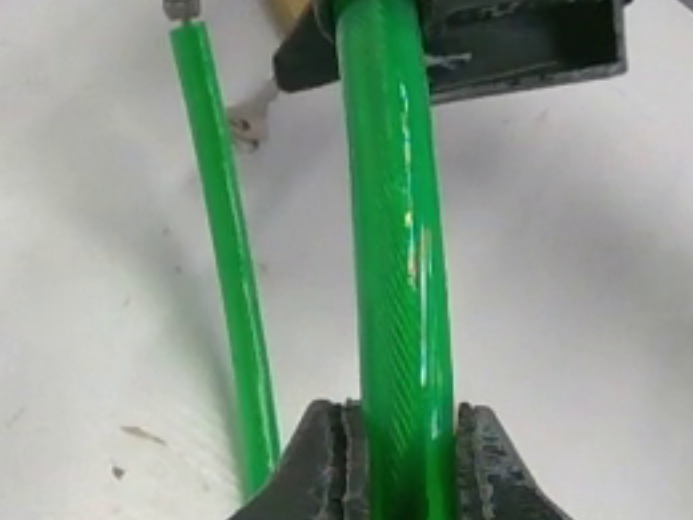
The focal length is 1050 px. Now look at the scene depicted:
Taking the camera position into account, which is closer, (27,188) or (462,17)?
(462,17)

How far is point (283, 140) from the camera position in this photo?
1.501 ft

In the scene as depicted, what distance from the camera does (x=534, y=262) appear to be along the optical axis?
48.2 cm

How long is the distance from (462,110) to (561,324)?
123 millimetres

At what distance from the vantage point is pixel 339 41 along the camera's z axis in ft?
0.48

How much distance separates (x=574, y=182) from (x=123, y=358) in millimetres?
263

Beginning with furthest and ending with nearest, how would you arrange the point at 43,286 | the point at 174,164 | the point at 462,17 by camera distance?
the point at 174,164 → the point at 43,286 → the point at 462,17

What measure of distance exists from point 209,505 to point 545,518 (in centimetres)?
26.4

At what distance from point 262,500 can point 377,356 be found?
3.1 centimetres

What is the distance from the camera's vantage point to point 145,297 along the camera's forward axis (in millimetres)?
383

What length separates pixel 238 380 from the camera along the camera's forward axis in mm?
366

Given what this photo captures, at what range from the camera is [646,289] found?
1.659 feet

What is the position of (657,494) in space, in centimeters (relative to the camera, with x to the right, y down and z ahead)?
(13.2, 10.0, 43.4)

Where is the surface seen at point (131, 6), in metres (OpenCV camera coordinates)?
(-0.092, -0.109, 0.464)

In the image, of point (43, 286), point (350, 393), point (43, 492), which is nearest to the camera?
point (43, 492)

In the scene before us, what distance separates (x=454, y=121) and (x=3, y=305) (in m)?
0.24

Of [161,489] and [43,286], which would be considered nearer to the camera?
[161,489]

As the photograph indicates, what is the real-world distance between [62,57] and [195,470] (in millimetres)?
182

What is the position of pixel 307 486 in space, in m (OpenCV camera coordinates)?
(-0.004, 0.023, 0.107)

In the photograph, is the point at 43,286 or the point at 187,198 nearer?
the point at 43,286

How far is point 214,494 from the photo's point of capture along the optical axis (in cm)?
35.0

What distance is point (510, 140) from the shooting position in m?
0.53

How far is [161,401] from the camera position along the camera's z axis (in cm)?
36.2
